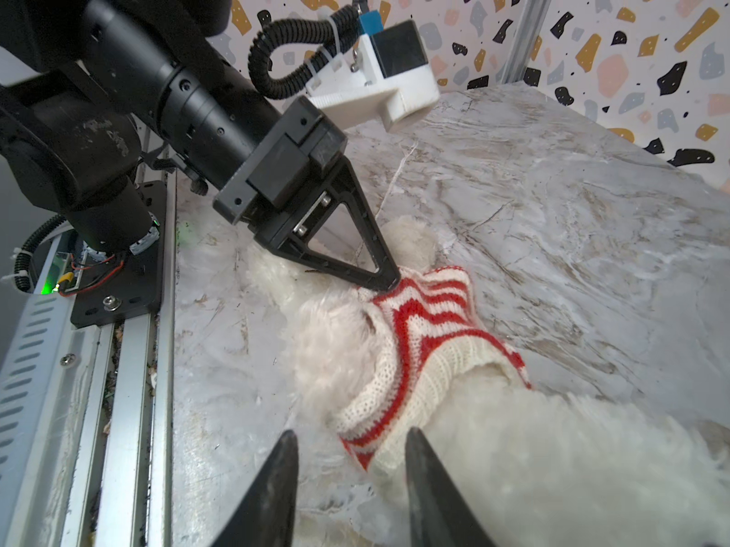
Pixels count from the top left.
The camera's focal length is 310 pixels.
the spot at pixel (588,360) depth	0.270 m
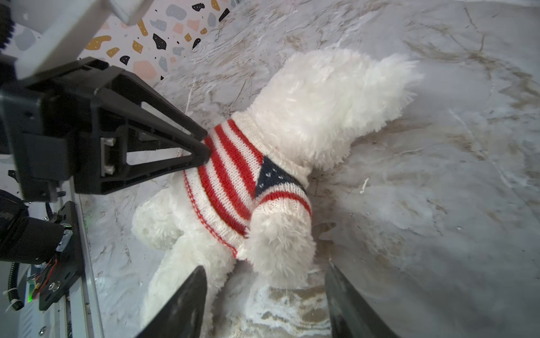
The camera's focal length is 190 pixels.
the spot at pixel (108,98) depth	0.115 m
